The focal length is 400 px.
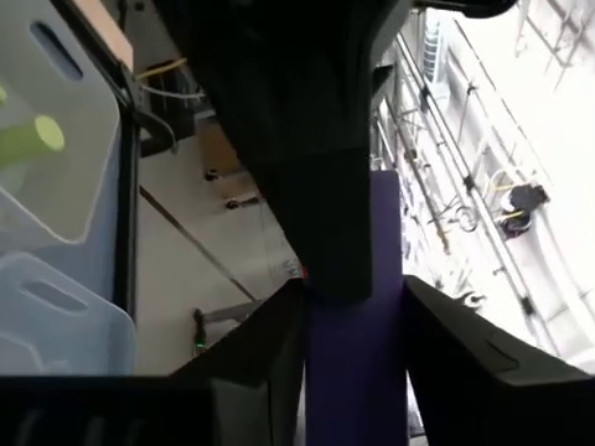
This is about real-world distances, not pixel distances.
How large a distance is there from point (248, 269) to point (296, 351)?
4.02m

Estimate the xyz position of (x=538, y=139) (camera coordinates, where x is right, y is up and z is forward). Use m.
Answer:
(2.199, 0.762, 3.559)

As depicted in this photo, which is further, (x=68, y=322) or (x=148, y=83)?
(x=148, y=83)

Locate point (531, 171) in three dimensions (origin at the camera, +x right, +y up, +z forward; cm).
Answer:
(223.6, 49.1, 373.7)

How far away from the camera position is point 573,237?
11.216 feet

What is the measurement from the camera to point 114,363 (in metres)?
0.33

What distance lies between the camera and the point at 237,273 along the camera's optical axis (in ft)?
12.04

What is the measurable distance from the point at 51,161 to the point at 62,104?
0.06 metres

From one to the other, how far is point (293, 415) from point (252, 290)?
400.4cm

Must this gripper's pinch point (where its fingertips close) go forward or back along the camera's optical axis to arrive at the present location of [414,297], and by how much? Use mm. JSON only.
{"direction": "back", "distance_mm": 19}

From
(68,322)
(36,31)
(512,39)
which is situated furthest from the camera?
(512,39)

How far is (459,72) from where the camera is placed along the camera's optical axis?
4517 millimetres

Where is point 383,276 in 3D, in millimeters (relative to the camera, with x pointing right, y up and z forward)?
(20, -13, 93)

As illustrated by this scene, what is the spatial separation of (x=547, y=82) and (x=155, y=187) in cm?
320.9

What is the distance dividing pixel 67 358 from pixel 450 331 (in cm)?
34.9

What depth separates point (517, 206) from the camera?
3.86 meters

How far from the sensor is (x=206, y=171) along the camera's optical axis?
11.343 feet

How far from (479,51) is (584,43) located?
1.38 meters

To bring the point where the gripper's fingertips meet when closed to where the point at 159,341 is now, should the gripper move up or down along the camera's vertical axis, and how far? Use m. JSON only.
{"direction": "down", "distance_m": 0.608}

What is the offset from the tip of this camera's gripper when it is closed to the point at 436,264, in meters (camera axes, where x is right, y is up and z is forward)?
(1.699, -0.491, 4.733)

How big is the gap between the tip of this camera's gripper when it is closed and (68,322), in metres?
0.28

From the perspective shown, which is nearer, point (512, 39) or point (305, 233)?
point (305, 233)

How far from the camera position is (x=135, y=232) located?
1.656 ft

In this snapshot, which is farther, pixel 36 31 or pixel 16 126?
pixel 36 31

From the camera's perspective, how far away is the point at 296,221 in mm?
82

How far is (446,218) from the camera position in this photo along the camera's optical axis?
4682 mm

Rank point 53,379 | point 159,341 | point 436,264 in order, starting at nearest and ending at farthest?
point 53,379 < point 159,341 < point 436,264
